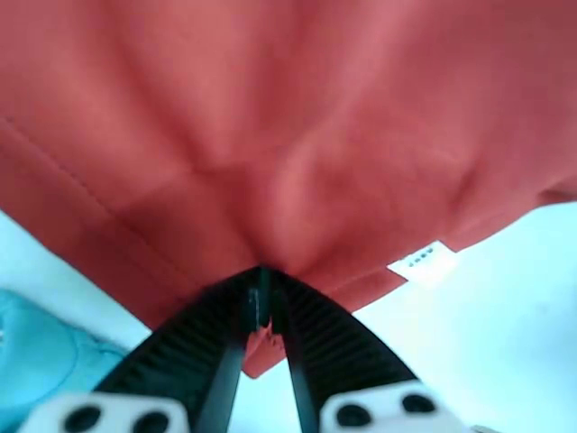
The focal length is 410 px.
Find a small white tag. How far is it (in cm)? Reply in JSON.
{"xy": [421, 263], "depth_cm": 11.7}
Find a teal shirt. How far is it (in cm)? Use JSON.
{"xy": [41, 356], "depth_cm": 11.3}
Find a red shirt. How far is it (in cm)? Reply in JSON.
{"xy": [297, 135], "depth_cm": 10.9}
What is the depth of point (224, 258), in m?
0.12
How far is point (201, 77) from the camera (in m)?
0.10
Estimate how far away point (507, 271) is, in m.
0.12
